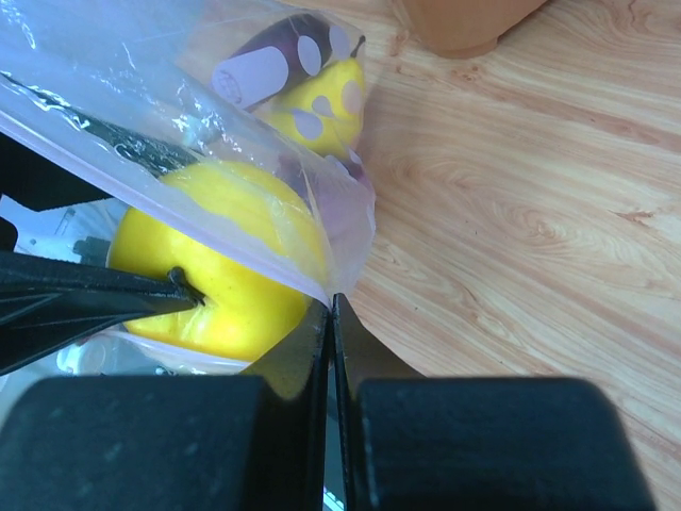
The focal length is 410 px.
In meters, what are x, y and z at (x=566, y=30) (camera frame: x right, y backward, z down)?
(0.205, -0.362, -0.199)

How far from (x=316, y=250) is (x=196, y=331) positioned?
1.95 inches

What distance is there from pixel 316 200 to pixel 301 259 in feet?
0.132

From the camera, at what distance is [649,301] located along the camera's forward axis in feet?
0.984

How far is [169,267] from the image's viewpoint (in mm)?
132

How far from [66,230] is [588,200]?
1.431ft

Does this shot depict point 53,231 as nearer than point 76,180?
No

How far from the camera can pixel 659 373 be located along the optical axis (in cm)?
29.0

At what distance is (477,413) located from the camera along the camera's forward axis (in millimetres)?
32

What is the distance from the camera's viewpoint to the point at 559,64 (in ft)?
1.177

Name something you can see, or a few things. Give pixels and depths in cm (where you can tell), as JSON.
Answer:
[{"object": "bag", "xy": [128, 117]}, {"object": "fruit", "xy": [213, 283], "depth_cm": 13.1}]

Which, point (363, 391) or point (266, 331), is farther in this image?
point (266, 331)

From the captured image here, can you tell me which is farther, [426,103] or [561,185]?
[426,103]

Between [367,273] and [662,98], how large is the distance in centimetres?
27.8

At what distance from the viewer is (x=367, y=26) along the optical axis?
45.5 centimetres

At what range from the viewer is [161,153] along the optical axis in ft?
0.451

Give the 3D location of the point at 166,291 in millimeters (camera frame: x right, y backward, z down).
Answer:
(-51, -124, 11)

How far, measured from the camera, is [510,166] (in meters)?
0.361
